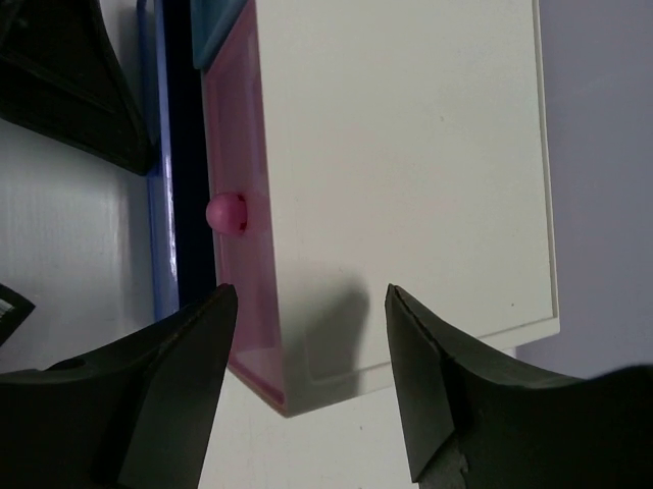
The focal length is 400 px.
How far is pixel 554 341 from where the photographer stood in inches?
17.82

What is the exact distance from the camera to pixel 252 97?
14.7 cm

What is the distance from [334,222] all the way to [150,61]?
155 mm

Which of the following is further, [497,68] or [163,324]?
[497,68]

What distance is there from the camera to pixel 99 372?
0.224ft

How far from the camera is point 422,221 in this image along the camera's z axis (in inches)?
6.79

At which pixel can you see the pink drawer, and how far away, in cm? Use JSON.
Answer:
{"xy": [239, 132], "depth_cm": 16.3}

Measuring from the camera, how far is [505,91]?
204 mm

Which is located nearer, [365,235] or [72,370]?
[72,370]

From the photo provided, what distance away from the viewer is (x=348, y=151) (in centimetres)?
15.5

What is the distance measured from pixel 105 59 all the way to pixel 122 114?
0.03m

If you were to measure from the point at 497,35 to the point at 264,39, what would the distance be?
0.13 meters

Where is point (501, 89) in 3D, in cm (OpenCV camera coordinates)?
(8.9, -8.3, 20.2)

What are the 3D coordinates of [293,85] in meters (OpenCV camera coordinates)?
(-0.012, -0.060, 0.144)

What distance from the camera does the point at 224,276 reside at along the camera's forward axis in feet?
0.64

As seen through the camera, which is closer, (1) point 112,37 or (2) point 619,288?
(1) point 112,37

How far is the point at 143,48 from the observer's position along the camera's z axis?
24.6cm

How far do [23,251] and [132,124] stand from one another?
0.10m
